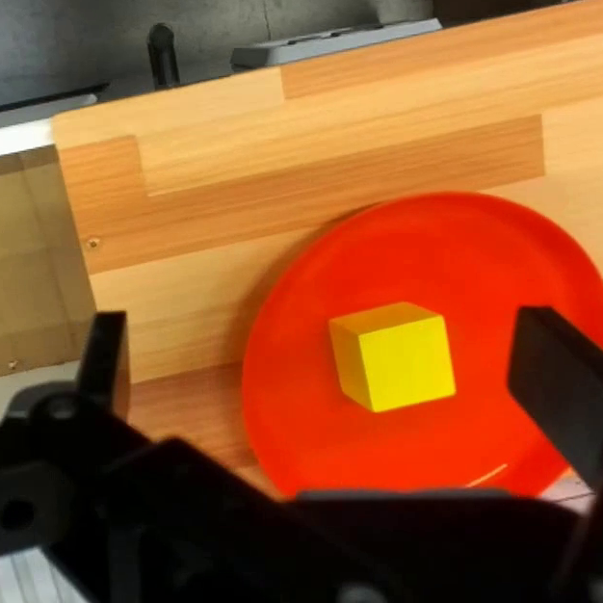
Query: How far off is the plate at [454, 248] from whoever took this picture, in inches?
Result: Looks like 14.1 in.
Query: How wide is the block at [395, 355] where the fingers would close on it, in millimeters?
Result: Roughly 57 mm.
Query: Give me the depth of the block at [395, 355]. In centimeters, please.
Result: The block at [395, 355] sits about 34.3 cm away.
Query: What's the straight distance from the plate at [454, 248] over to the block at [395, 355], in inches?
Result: Close to 2.5 in.
